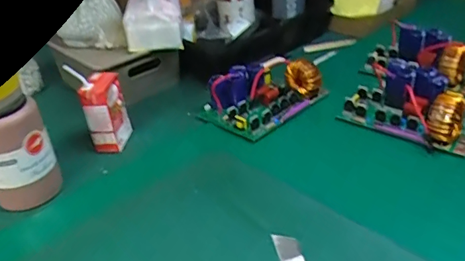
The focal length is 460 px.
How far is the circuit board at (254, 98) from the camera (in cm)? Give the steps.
Opposite edges: (205, 121), (304, 58)
Real size ≈ 19.6 cm
Apparent size = √((304 - 205)² + (121 - 58)²) = 117 px
Depth = focal length · real size / apparent size = 460 · 19.6 / 117 = 77.1 cm
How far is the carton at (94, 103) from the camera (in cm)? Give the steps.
Opposite edges: (67, 65), (102, 152)
Real size ≈ 14.3 cm
Apparent size = √((102 - 67)² + (152 - 65)²) = 94 px
Depth = focal length · real size / apparent size = 460 · 14.3 / 94 = 70.0 cm
